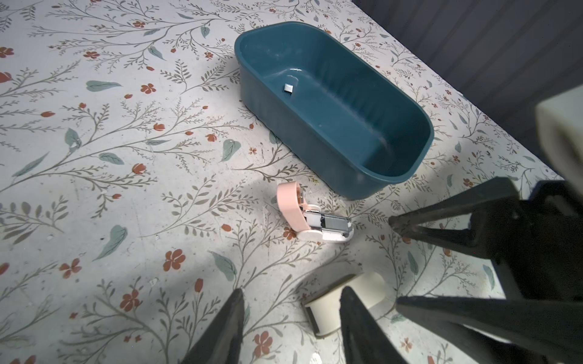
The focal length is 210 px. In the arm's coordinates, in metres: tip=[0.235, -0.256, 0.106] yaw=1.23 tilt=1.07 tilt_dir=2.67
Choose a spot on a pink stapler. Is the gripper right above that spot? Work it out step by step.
Pink stapler: at (316, 226)
Spot straight below the gripper: (262, 312)
Offset right in the picture ≈ 0.046 m
Offset up in the picture ≈ 0.066 m
Picture right, in the arm's axes = (cos(yaw), sin(yaw)) = (cos(1.23), sin(1.23)) = (0.334, 0.942)
Picture up, in the arm's axes = (-sin(yaw), cos(yaw)) = (-0.942, 0.334)
Move = offset right × picture right + offset up × picture up = 0.046 × (0.334, 0.942) + 0.066 × (-0.942, 0.334) = (-0.047, 0.065) m
Goal = tip + move = (0.235, -0.256) + (-0.047, 0.065) = (0.188, -0.191) m
Length of the move = √((-0.047)² + 0.065²) = 0.080 m
Lined up (within 0.02 m)? 0.080 ≥ 0.02, so no
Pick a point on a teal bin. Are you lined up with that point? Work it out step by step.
Teal bin: at (349, 123)
Spot straight below the gripper: (262, 312)
Offset right in the picture ≈ 0.115 m
Offset up in the picture ≈ 0.235 m
Picture right, in the arm's axes = (cos(yaw), sin(yaw)) = (cos(1.23), sin(1.23)) = (0.334, 0.942)
Picture up, in the arm's axes = (-sin(yaw), cos(yaw)) = (-0.942, 0.334)
Move = offset right × picture right + offset up × picture up = 0.115 × (0.334, 0.942) + 0.235 × (-0.942, 0.334) = (-0.183, 0.187) m
Goal = tip + move = (0.235, -0.256) + (-0.183, 0.187) = (0.052, -0.069) m
Length of the move = √((-0.183)² + 0.187²) = 0.262 m
Lined up (within 0.02 m)? 0.262 ≥ 0.02, so no
